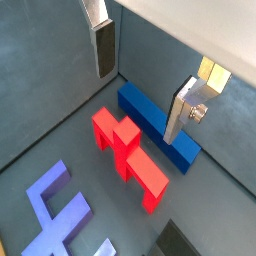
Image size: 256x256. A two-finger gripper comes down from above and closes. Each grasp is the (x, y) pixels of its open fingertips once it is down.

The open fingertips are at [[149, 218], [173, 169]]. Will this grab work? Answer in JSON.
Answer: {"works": false, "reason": "off_balance"}

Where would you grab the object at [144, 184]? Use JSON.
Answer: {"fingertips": [[107, 161], [144, 131]]}

